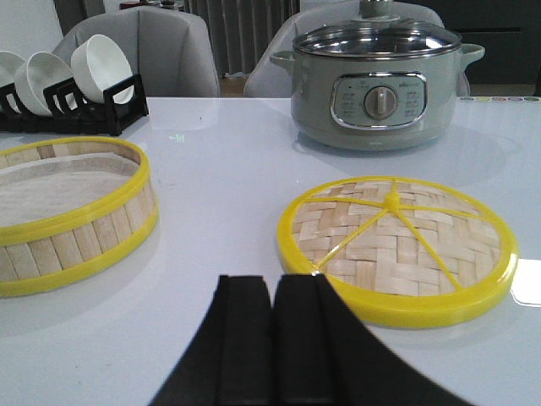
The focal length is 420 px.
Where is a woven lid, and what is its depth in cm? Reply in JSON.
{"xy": [414, 253], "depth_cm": 35.1}
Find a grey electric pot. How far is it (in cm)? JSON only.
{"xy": [374, 79], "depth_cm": 52.3}
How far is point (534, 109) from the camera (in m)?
0.733
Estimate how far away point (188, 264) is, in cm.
40.3
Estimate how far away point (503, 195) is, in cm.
48.6
